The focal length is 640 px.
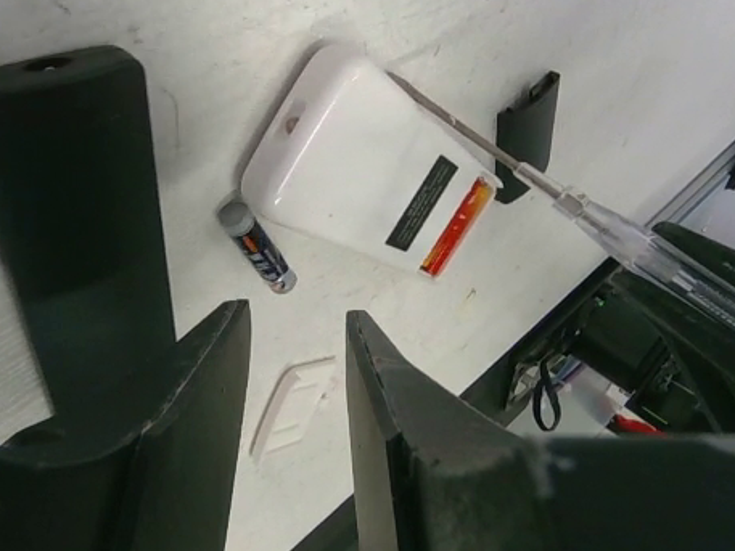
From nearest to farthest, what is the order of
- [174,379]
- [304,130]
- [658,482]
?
1. [658,482]
2. [174,379]
3. [304,130]

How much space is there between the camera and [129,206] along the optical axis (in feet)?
0.475

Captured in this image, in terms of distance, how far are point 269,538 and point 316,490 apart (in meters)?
0.035

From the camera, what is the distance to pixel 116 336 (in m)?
0.164

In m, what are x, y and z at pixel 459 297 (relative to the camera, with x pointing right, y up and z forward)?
(0.049, -0.012, 0.348)

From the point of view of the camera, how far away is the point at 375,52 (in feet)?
0.643

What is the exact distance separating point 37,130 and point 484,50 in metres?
0.173

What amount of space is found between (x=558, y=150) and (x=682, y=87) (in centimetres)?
15.6

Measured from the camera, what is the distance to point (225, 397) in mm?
112

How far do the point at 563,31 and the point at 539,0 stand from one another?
32 millimetres

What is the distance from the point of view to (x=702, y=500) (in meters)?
0.034

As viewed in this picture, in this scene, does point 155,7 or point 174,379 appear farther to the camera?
point 155,7

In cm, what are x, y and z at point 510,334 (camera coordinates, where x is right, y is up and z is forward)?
(9.7, -4.0, 44.5)

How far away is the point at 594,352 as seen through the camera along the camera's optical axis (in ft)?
1.668

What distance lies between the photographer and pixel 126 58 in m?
0.126

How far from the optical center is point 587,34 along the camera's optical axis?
0.294m

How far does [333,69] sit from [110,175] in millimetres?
71

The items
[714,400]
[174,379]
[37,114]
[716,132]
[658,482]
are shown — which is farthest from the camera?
[716,132]

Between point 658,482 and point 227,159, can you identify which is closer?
point 658,482

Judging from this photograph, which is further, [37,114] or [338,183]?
[338,183]

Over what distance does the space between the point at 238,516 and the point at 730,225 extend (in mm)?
668

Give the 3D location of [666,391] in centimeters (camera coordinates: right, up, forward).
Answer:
(21.3, -8.2, 47.3)

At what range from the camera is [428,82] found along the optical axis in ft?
0.737
